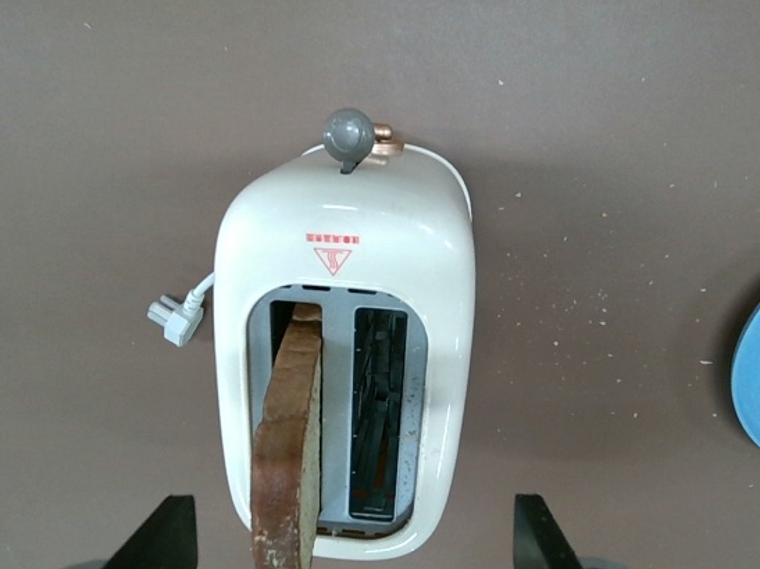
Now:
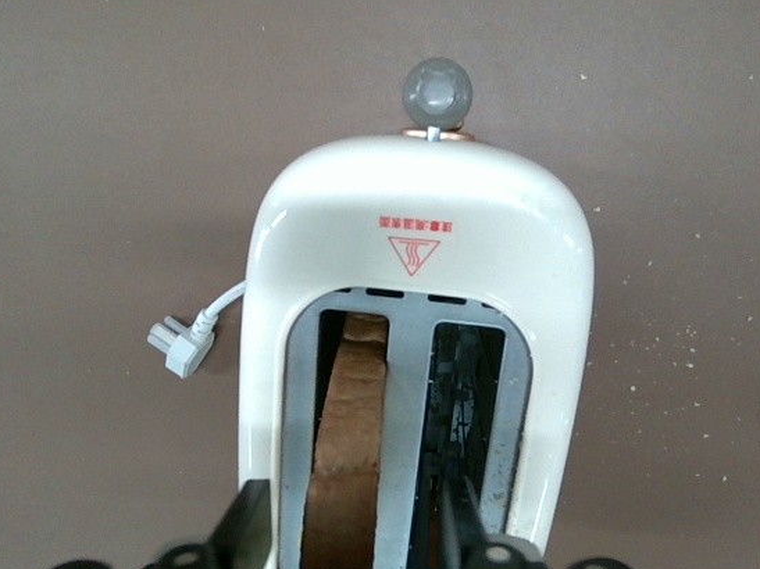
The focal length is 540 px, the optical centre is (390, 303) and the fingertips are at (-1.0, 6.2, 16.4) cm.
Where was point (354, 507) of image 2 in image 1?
[286, 441]
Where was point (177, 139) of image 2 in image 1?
[159, 145]
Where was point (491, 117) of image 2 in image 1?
[424, 119]
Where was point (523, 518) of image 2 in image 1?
[429, 448]
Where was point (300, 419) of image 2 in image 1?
[262, 381]
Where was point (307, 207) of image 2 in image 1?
[253, 229]
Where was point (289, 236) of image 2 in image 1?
[241, 250]
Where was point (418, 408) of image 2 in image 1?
[348, 370]
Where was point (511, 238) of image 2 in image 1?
[404, 246]
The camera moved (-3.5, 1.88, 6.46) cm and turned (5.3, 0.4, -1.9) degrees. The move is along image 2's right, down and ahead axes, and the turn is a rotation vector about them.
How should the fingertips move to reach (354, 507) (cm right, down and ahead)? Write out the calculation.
Match in image 1: (286, 441)
Lens distortion: small
Without the rotation = (286, 441) rotated by (-5.3, -0.4, 1.9) degrees = (274, 492)
Shift in x = 274 - 354 = -80 px
Pixels from centre = 274 - 390 = -116 px
Depth = (focal length * move right - pixels from centre * move ahead) / shift = (540 * (-3.5) - (-116) * 6.46) / (-80) = (-1890 - (-749.36)) / (-80) = -1140.64 / (-80) = 14.3 cm
Right of the camera = (x - centre x) * depth / focal length = (354 - 390) * 14.3 / 540 = -1.0 cm
Down from the camera = (y - centre y) * depth / focal length = (507 - 303) * 14.3 / 540 = 5.4 cm
From the fingertips = (right, down, depth) - fingertips = (-1.0, 5.4, 14.3) - (-1.0, 6.2, 16.4) = (0.0, -0.8, -2.1) cm
If I closed now, would that point be between the fingertips? maybe
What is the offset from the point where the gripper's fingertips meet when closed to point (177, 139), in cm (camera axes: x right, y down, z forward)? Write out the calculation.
Match in image 1: (159, 145)
Lens distortion: small
Without the rotation = (159, 145) rotated by (-5.3, -0.4, 1.9) degrees = (164, 190)
Shift in y = 190 - 139 = 51 px
Pixels from centre = 190 - 303 = -113 px
Depth = (focal length * move down - pixels from centre * move ahead) / shift = (540 * 1.88 - (-113) * 6.46) / 51 = (1015.2 - (-729.98)) / 51 = 1745.18 / 51 = 34.2 cm
Right of the camera ≈ -13.7 cm
Down from the camera ≈ -10.5 cm
From the fingertips = (right, down, depth) - fingertips = (-13.7, -10.5, 34.2) - (-1.0, 6.2, 16.4) = (-12.7, -16.7, 17.8) cm
If I closed now, would that point be between the fingertips? no
